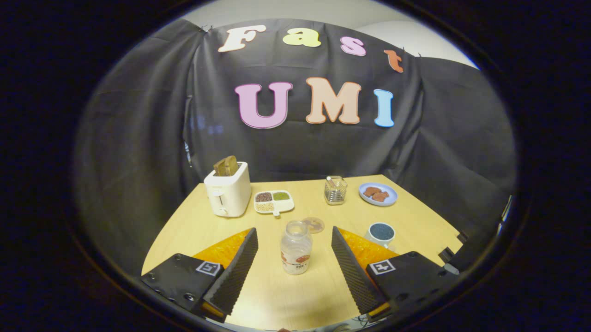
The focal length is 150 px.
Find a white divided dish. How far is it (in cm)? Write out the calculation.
Position in the image: (274, 206)
Edge pixels: (253, 204), (293, 202)
Span in the image = √((293 − 253)² + (204 − 202)²) = 40 px
True span ≈ 15.4 cm
Depth = focal length × true span / span in the image = 150 × 15.4 / 40 = 57.8 cm
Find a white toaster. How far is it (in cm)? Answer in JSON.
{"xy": [228, 189], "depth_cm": 42.0}
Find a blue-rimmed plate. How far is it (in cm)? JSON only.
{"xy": [382, 187], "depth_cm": 70.5}
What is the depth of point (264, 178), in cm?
87.8
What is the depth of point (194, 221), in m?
0.42
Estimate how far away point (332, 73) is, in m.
0.69
